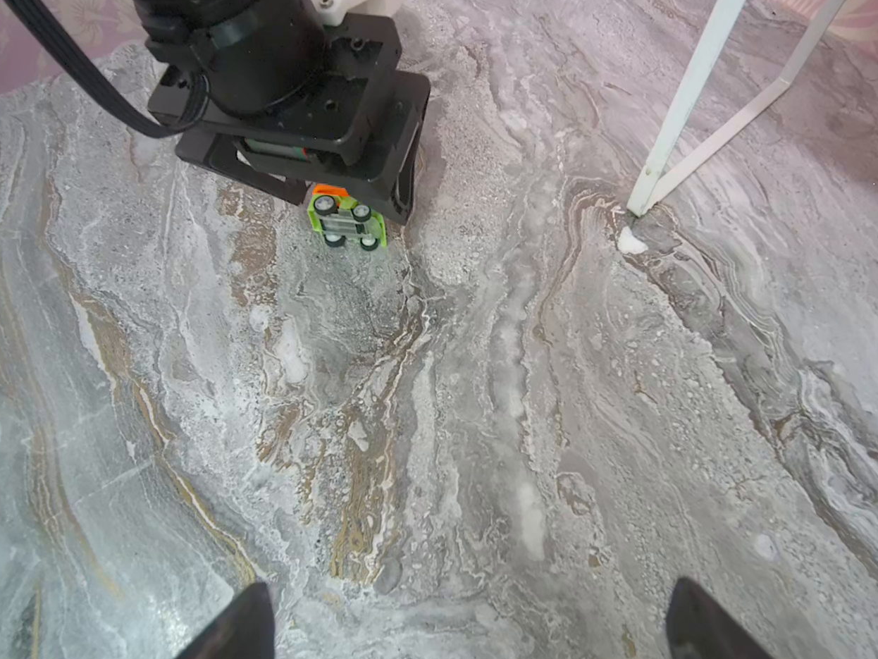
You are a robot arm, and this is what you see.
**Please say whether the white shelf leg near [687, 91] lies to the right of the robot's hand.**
Yes.

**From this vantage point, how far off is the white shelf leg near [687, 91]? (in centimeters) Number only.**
24.7

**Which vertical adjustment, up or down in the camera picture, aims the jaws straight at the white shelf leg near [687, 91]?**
up

